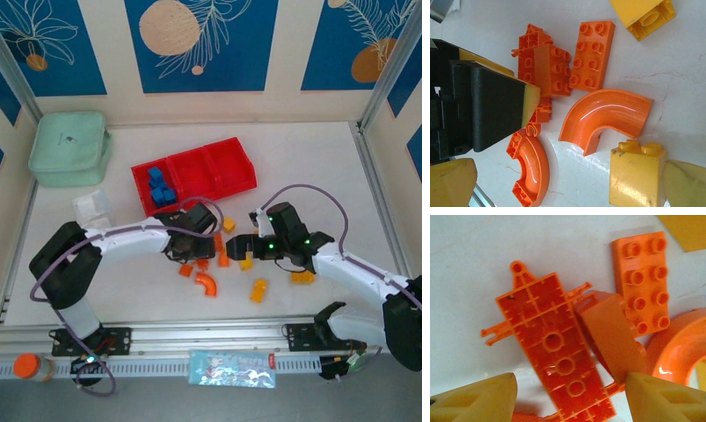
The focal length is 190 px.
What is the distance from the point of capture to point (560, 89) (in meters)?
0.18

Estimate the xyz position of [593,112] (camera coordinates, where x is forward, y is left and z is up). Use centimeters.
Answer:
(16.4, -2.2, -0.8)

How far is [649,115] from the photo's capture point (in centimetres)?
14.8

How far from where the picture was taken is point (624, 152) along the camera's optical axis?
0.13 meters

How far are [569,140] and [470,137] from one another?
0.09 m

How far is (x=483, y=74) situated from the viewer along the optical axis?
0.365ft

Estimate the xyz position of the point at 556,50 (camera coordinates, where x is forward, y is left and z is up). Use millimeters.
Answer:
(180, 11, 50)

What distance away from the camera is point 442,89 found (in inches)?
4.94

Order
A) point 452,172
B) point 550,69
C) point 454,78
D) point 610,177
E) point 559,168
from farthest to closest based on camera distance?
1. point 559,168
2. point 550,69
3. point 610,177
4. point 454,78
5. point 452,172

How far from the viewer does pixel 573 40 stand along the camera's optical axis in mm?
194

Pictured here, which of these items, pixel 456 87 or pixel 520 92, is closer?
pixel 456 87

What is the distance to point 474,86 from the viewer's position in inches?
4.46

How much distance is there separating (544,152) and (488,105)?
0.349 ft

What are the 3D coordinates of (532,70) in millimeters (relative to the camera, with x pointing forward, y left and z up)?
(199, 38, 35)

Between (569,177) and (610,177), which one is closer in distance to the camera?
(610,177)

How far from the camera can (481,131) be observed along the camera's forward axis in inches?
4.84

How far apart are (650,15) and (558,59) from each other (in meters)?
0.09

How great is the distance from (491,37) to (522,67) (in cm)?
11.9

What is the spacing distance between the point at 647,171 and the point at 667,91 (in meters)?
0.06

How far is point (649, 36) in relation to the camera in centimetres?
15.0

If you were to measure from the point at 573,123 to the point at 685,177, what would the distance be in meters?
0.10

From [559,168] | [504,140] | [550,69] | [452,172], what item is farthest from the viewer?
[504,140]

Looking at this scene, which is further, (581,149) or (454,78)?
(581,149)
